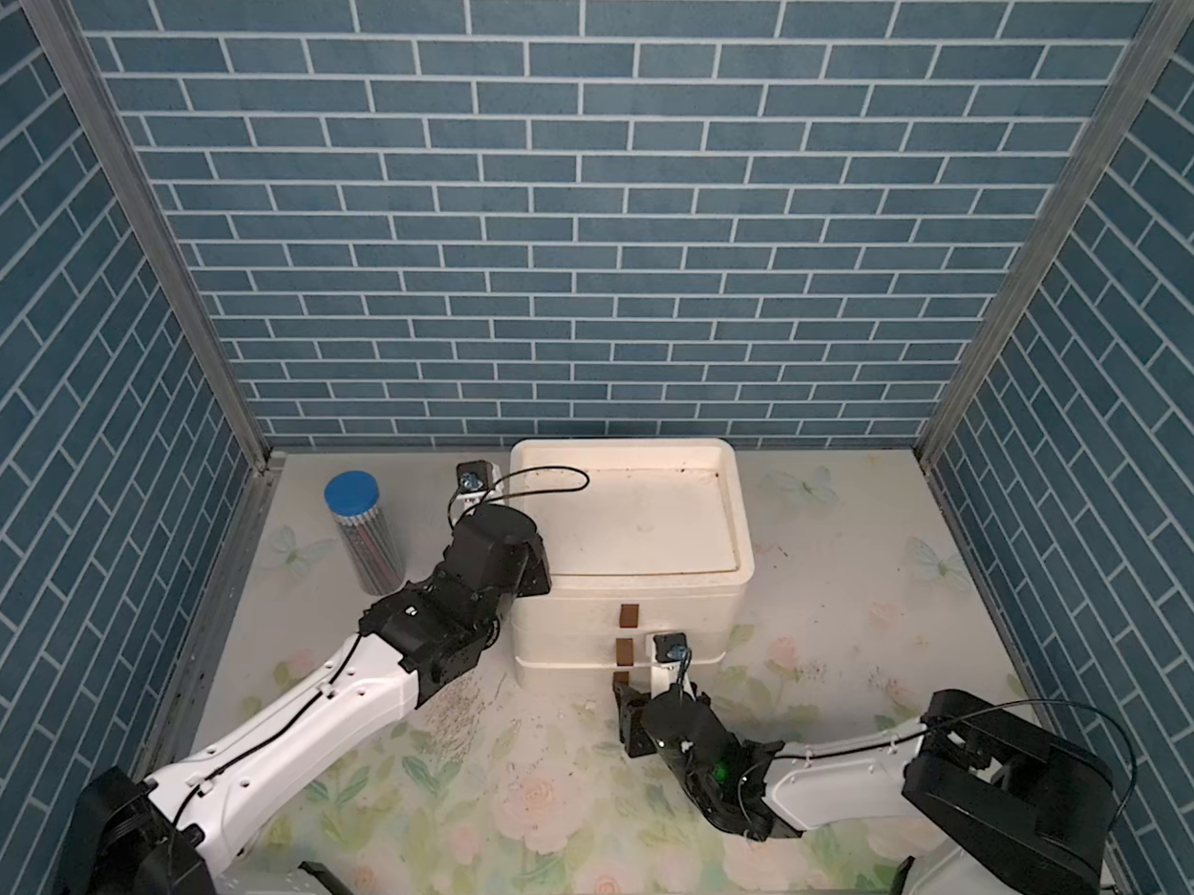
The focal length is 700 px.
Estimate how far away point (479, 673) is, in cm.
96.9
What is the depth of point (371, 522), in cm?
92.5
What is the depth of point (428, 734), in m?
0.914
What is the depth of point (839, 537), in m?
1.134
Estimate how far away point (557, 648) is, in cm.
86.4
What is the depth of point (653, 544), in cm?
80.8
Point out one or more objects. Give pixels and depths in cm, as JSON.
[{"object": "blue-lid clear straw canister", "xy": [353, 495], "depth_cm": 90.3}]
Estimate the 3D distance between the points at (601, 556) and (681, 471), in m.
0.170
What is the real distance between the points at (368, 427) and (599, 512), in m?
0.581
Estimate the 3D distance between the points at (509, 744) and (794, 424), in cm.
73.4
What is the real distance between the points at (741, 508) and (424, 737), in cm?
49.6
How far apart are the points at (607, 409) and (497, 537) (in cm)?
67.6
